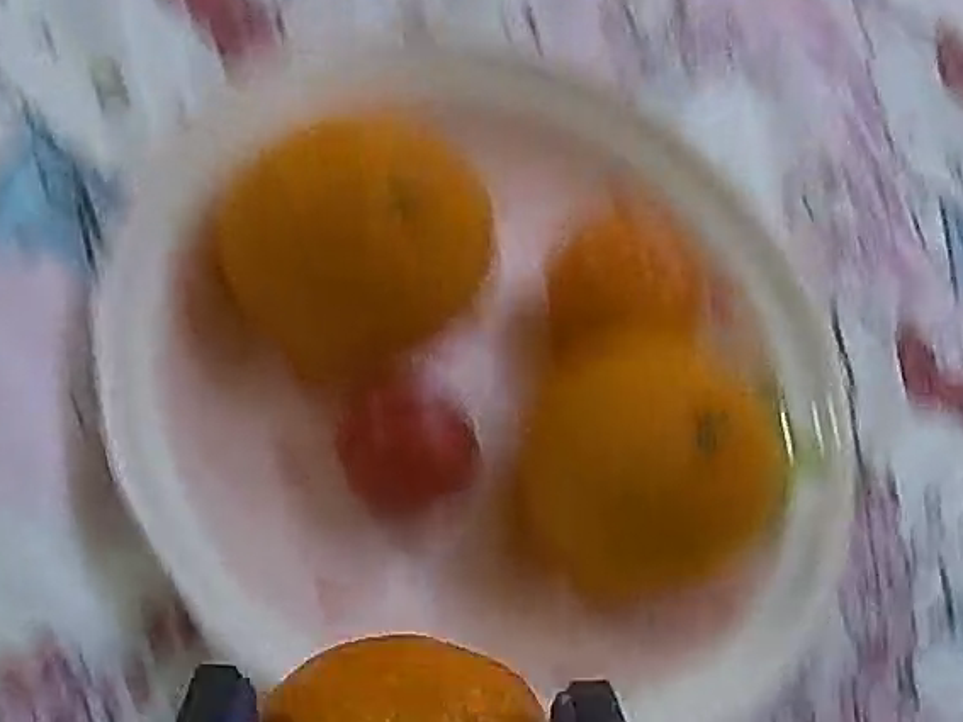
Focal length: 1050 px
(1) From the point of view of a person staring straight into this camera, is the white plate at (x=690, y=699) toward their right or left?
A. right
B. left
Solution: B.
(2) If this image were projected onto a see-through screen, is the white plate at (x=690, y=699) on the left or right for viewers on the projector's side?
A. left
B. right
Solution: B.
